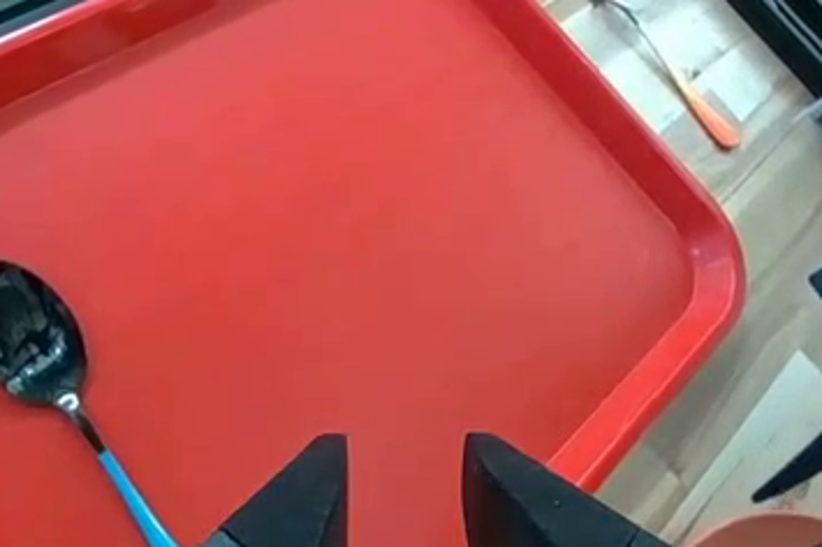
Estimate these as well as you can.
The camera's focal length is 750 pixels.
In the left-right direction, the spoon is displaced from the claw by 14.6 cm left.
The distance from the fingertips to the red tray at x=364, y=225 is 31.4 cm.
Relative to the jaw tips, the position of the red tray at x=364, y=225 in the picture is higher.
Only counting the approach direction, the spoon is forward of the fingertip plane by 20.2 cm.
